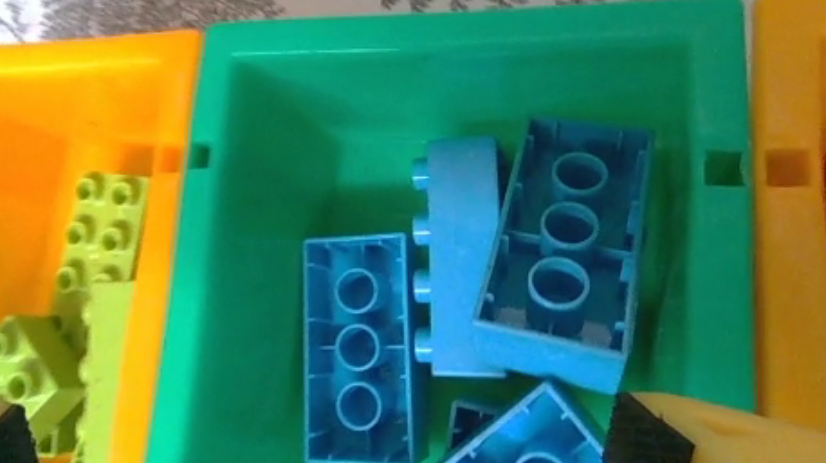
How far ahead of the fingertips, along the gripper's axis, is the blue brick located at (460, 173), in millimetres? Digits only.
103

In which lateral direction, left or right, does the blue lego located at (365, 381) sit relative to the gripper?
right

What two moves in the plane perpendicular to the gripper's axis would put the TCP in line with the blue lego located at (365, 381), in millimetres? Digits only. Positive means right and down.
15, 70

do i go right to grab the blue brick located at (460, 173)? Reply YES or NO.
YES

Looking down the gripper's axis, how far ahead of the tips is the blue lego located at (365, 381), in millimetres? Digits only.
86

